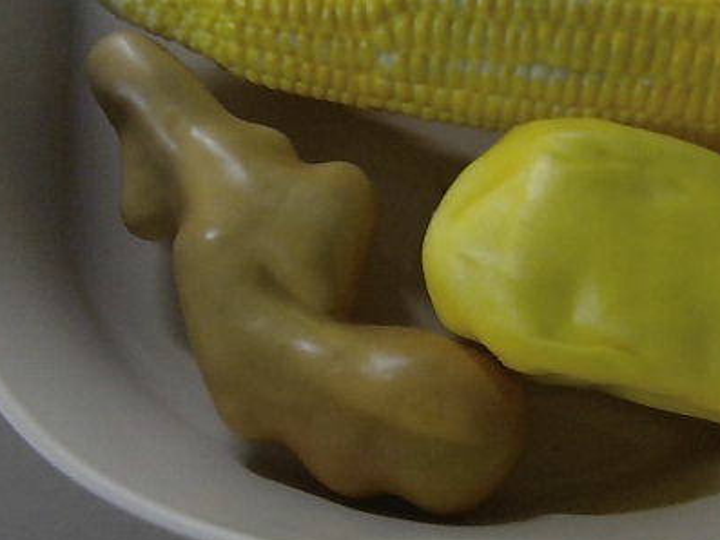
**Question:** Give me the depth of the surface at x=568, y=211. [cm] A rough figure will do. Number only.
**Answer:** 15

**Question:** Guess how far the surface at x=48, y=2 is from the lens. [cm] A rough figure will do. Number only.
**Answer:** 21

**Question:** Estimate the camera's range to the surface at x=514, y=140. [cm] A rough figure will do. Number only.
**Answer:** 16

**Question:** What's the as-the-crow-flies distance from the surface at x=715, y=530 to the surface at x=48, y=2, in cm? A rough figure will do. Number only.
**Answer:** 19

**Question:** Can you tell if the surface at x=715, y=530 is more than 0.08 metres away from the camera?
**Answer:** yep

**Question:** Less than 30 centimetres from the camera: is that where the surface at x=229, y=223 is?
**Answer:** yep

